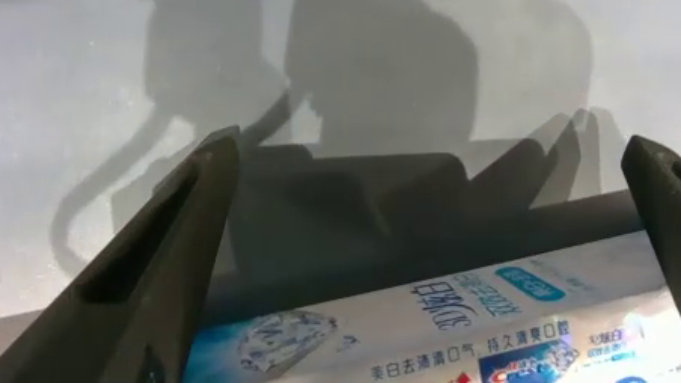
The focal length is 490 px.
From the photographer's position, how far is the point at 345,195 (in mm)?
145

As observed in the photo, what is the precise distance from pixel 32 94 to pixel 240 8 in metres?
0.058

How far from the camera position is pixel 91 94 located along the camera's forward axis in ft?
0.458

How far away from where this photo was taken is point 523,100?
0.142 m

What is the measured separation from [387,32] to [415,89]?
1.8cm

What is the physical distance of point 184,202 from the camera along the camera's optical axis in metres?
0.104

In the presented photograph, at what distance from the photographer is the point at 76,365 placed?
73mm

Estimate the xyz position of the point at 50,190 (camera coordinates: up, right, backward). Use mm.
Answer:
(0, -76, -140)

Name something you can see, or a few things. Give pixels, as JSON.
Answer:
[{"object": "toothpaste box", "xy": [455, 330]}]

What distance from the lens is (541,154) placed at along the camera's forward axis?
0.144 metres

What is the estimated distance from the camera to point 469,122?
0.142m

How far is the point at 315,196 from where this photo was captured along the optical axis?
145 mm

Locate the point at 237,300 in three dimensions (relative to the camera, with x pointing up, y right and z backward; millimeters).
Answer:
(-32, -29, -149)

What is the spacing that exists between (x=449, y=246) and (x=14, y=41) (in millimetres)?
131
